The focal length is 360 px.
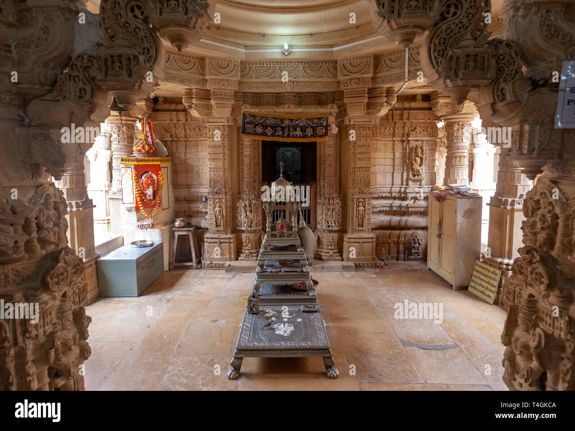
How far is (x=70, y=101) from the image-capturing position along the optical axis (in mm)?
2509

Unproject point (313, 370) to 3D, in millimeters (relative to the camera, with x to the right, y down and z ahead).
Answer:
(318, 1888, 4373)

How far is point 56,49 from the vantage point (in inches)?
99.4

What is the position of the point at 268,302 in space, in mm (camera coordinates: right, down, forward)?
(-293, 1304, 5385)

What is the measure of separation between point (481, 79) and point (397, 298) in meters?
5.09

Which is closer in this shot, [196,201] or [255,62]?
[255,62]

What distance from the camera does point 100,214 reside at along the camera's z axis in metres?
9.46

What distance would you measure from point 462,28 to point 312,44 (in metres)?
6.29

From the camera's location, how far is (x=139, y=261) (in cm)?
714

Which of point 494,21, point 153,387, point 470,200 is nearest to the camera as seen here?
point 153,387

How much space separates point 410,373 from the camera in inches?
169

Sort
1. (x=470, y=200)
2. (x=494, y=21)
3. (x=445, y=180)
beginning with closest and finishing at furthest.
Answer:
(x=494, y=21), (x=470, y=200), (x=445, y=180)

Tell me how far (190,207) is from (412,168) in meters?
6.29

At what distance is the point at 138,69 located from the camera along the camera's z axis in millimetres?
2545

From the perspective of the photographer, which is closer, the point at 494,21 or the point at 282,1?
the point at 494,21

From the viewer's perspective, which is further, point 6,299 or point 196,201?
point 196,201

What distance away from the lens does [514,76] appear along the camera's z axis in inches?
96.3

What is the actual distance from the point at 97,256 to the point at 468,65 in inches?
269

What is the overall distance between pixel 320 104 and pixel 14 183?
7581 mm

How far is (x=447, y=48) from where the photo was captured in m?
2.51

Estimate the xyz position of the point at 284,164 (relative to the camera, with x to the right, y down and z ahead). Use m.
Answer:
(-0.08, -1.44, 10.09)

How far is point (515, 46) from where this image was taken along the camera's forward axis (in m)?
2.53
